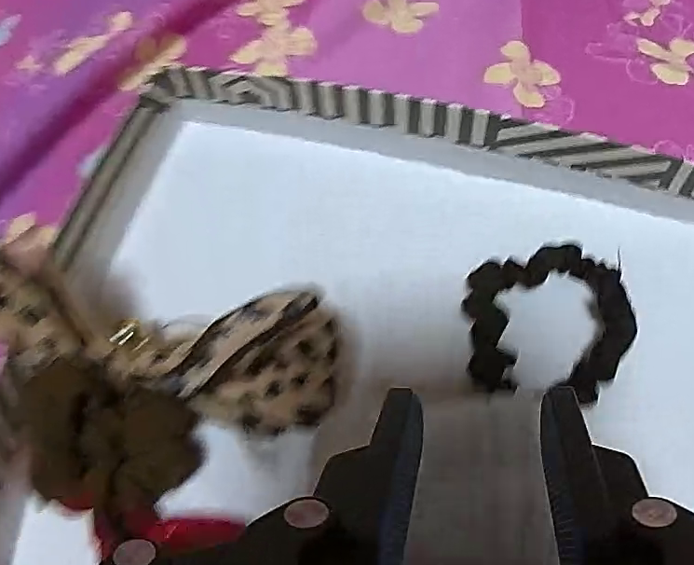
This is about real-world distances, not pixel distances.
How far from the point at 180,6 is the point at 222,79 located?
95mm

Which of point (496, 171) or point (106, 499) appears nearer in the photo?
point (106, 499)

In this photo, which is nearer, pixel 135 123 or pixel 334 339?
pixel 334 339

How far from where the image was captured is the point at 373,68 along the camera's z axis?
0.263m

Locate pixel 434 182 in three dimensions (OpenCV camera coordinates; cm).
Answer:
(3.5, -4.1, 23.0)

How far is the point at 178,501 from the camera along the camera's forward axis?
0.186 metres

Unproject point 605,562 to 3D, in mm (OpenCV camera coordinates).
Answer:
(34, 40, 67)

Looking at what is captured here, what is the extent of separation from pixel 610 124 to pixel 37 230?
0.912ft

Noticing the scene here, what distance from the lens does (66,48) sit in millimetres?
304

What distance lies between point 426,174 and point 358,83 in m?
0.064

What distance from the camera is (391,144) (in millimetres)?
230

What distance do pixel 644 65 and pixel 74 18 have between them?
1.161 feet

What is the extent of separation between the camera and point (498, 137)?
0.678ft

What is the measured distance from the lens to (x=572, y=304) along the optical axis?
0.658 feet

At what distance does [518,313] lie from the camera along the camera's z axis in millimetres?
202

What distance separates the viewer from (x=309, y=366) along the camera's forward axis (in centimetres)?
17.4

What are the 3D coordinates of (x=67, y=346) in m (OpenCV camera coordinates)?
(-0.090, 0.020, 0.166)

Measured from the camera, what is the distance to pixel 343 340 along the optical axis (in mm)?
205

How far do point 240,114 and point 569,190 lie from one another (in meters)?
0.145

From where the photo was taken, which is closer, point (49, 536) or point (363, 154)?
point (49, 536)

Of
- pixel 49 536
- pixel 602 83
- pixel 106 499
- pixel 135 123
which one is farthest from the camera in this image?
pixel 602 83

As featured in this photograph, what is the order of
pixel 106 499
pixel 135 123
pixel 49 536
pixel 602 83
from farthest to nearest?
pixel 602 83 → pixel 135 123 → pixel 49 536 → pixel 106 499

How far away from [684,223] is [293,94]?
171mm
